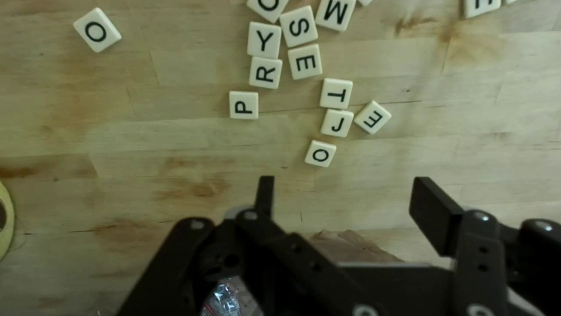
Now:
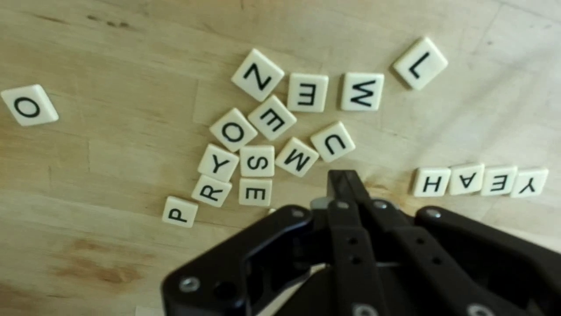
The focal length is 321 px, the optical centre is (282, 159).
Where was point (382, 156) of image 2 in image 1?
out of view
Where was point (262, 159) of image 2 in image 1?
[302, 22]
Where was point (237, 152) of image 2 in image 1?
[278, 22]
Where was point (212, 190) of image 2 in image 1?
[265, 71]
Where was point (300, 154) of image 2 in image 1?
[337, 4]
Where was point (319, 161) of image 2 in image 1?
[358, 7]
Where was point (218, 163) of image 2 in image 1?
[263, 39]
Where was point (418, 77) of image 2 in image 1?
out of view
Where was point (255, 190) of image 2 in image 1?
[304, 59]
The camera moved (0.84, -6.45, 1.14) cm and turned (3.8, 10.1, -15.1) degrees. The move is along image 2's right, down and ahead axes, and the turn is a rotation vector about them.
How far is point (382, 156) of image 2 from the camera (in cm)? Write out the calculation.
Match in image 1: out of view, so can't triangulate
Depth by eye ≈ 18.2 cm
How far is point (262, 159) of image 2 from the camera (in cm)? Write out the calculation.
Match in image 1: (302, 22)
Lens distortion: small
Without the rotation = (302, 22) rotated by (-3.8, -10.1, 15.1) degrees = (277, 49)
Disparity in y = 49 - 159 = -110 px
Pixels from centre = 49 - 159 = -110 px
Depth = (focal length × move down - pixels from centre × move ahead) / disparity = (321 × (-6.45) - (-110) × 1.14) / (-110) = (-2070.45 - (-125.4)) / (-110) = -1945.05 / (-110) = 17.7 cm
